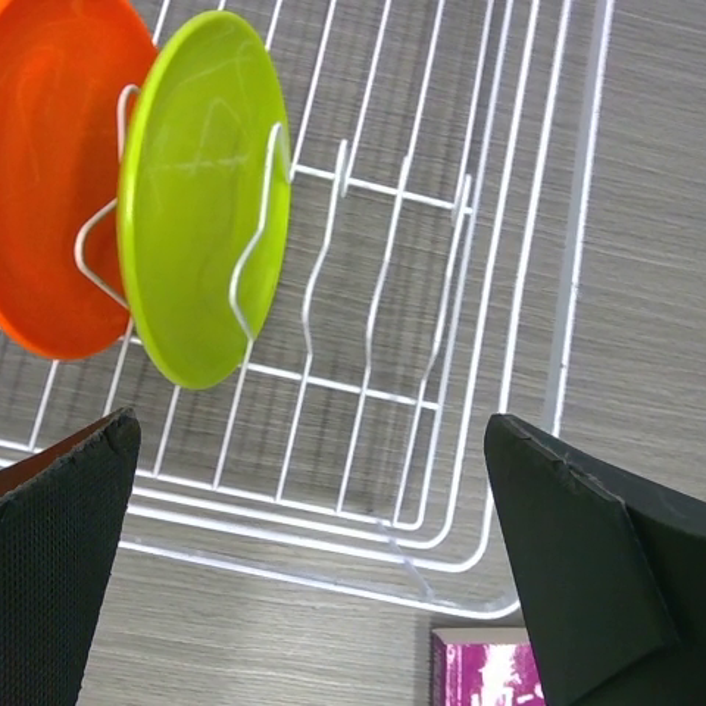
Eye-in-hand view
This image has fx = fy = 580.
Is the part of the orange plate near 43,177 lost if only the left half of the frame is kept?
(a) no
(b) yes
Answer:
a
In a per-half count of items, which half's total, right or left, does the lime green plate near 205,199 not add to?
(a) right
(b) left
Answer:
a
